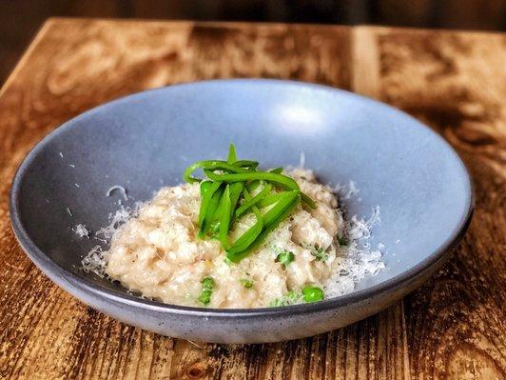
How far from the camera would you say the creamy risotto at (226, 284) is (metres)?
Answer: 0.513 metres
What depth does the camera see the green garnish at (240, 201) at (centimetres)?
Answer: 55.0 centimetres
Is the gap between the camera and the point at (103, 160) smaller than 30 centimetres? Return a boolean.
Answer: false
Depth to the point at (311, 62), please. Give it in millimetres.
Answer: 801 millimetres
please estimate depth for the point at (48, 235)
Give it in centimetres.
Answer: 54.3 centimetres
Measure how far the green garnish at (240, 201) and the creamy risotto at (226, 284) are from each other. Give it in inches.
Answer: 2.1 inches
